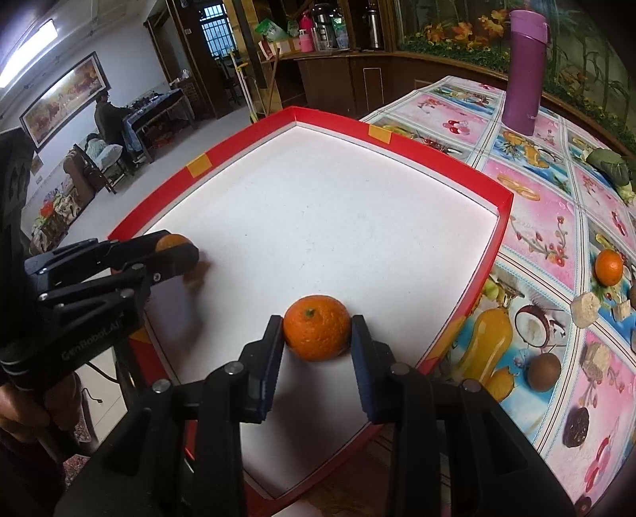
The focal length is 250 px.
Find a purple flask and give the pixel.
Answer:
[524, 67]

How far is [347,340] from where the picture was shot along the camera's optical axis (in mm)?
112

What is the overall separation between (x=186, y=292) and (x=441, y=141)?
0.308 meters

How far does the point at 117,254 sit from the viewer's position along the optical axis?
0.418 feet

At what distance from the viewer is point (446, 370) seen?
11.2cm

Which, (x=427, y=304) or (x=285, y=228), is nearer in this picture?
(x=427, y=304)

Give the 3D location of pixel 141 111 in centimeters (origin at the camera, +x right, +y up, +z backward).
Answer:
(-228.3, 198.1, -215.0)

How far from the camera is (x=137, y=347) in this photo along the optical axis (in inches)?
4.54

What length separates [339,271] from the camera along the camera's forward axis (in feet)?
0.499

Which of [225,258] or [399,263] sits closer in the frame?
[399,263]

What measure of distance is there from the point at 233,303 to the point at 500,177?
10.87 inches

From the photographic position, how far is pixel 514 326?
11.3cm

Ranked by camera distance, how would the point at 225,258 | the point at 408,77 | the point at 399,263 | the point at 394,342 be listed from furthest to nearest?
the point at 408,77 > the point at 225,258 > the point at 399,263 > the point at 394,342

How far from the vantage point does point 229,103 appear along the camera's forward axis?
9.754 ft

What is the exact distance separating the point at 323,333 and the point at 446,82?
588 millimetres

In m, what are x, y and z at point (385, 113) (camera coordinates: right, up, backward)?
(0.096, 0.202, -0.280)

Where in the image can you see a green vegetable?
(608, 165)

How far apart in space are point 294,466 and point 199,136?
3.458 m

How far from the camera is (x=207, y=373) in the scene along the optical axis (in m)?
0.127
